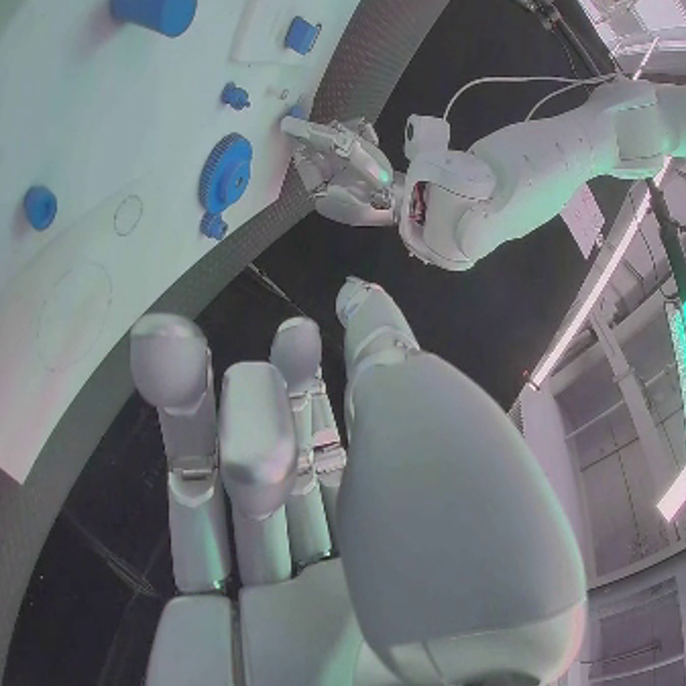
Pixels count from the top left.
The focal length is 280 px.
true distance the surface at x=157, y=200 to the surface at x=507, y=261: 45 inches
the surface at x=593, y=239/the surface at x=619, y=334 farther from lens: the surface at x=619, y=334
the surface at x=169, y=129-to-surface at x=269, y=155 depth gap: 6 inches
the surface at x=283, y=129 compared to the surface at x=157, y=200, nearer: the surface at x=157, y=200
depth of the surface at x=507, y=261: 38 inches
